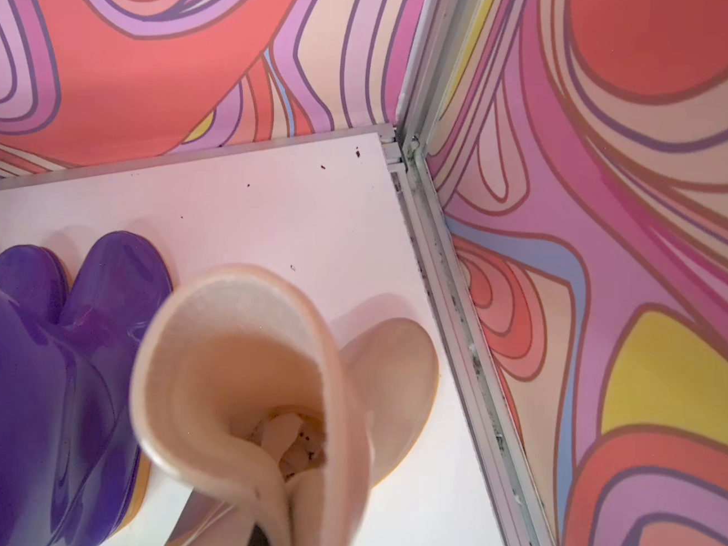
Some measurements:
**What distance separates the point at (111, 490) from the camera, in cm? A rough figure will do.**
It's about 22 centimetres away.

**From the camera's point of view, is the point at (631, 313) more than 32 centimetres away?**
nope

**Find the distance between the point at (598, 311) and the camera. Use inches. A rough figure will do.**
The camera is 11 inches from the point at (598, 311).

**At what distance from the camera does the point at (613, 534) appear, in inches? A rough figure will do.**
The point at (613, 534) sits about 11 inches away.

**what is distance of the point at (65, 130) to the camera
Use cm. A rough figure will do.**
It's about 37 centimetres away.

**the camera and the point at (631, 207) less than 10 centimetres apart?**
nope

